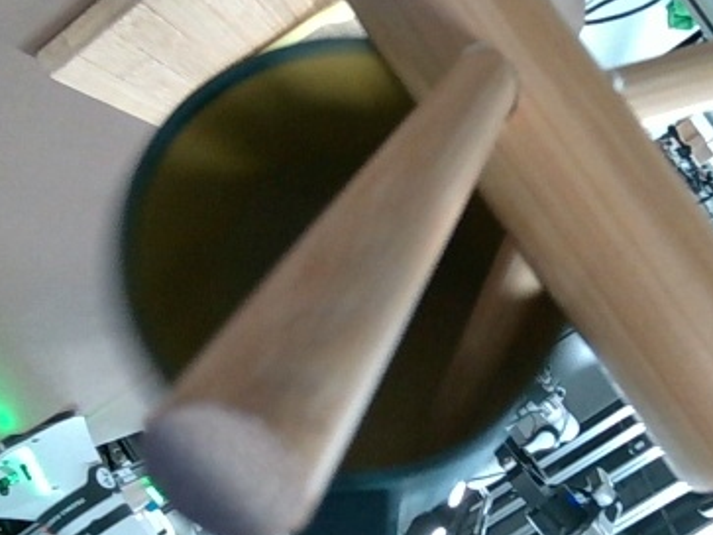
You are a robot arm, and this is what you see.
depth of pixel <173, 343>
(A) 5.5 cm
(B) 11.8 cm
(B)

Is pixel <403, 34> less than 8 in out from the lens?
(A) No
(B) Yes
(B)

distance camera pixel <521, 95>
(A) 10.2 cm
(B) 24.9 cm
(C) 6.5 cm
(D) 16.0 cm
(A)

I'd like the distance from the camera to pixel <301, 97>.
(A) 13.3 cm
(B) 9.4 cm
(A)

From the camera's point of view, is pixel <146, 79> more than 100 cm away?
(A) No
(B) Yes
(A)

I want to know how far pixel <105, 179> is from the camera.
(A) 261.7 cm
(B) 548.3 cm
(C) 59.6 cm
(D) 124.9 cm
(C)

